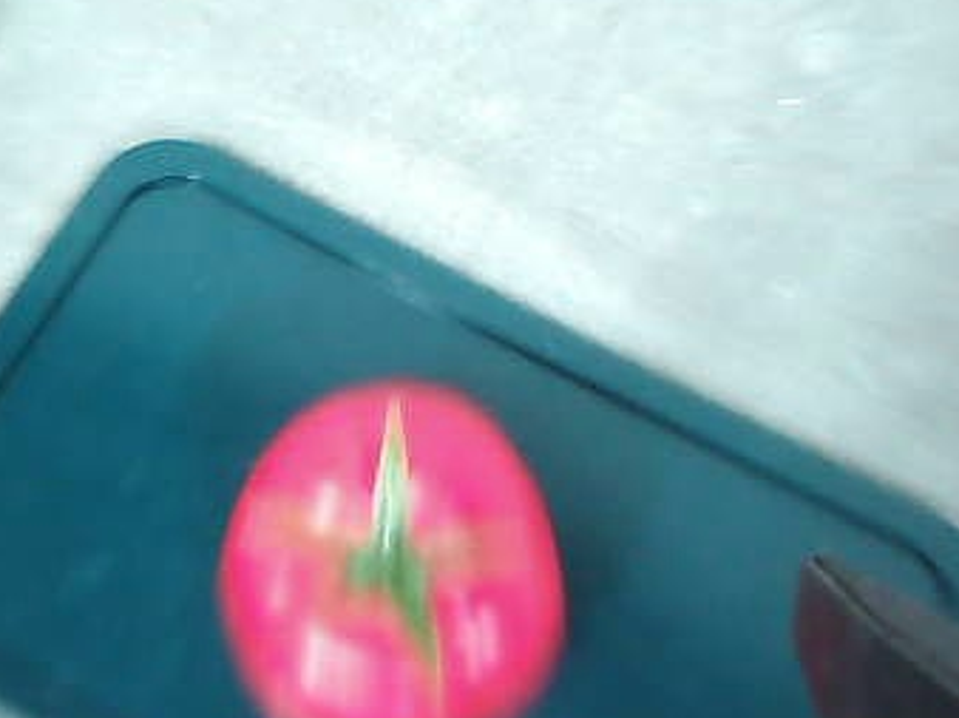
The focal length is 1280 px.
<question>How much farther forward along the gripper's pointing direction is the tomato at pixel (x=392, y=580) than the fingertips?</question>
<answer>About 117 millimeters along the axis.</answer>
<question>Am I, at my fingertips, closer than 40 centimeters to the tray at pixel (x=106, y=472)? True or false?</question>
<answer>true</answer>
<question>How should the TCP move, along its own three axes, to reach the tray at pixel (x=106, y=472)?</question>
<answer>The hand-frame displacement from the fingertips to the tray at pixel (x=106, y=472) is 58 millimeters to the left, 95 millimeters down and 195 millimeters forward.</answer>
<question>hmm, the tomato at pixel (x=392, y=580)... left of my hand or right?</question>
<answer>I'd say right.</answer>
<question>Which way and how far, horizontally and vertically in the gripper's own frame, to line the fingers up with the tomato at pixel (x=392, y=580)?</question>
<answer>You'd move 13 millimeters to the right and 76 millimeters down.</answer>
